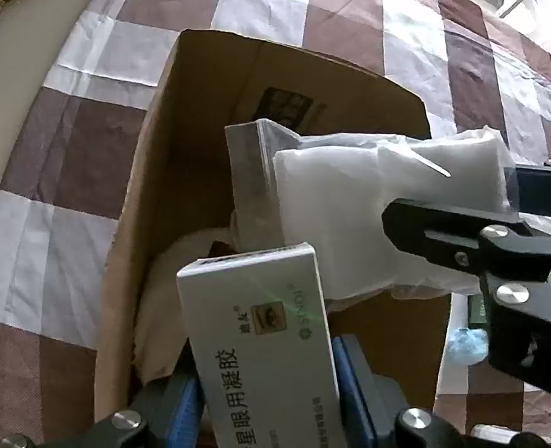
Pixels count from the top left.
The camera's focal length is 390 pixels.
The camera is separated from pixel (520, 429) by 36cm.
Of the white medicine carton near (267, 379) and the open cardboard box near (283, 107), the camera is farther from the open cardboard box.
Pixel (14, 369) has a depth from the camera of 25cm.
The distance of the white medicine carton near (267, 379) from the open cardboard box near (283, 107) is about 18cm.
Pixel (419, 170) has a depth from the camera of 13cm.
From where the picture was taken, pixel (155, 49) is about 36cm away.
